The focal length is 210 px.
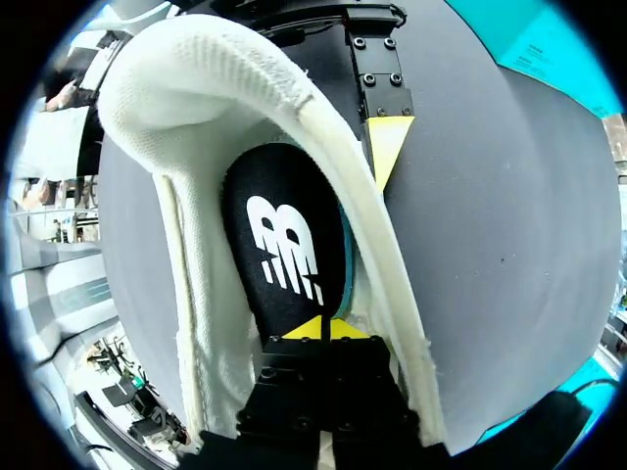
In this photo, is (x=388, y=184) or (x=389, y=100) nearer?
(x=389, y=100)

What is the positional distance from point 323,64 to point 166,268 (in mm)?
243

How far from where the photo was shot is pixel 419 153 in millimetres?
112

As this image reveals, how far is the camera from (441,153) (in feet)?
0.357

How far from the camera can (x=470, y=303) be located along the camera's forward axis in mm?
116

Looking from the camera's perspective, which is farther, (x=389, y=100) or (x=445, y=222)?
(x=445, y=222)

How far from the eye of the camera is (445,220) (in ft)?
0.375

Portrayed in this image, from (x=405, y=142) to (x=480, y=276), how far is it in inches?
4.10

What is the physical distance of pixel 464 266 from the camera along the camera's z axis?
115mm

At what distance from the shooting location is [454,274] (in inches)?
4.61

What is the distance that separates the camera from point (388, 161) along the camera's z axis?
0.267 ft

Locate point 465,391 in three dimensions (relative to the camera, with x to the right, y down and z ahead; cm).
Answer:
(13.3, 14.4, 12.3)

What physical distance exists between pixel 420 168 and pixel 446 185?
0.020m

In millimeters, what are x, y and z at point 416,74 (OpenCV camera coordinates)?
(65, -120, 102)

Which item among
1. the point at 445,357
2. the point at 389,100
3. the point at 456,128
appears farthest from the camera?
the point at 445,357

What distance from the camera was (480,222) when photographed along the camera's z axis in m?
0.109

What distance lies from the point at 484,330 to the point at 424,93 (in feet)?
0.596

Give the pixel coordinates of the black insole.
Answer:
[285,246]
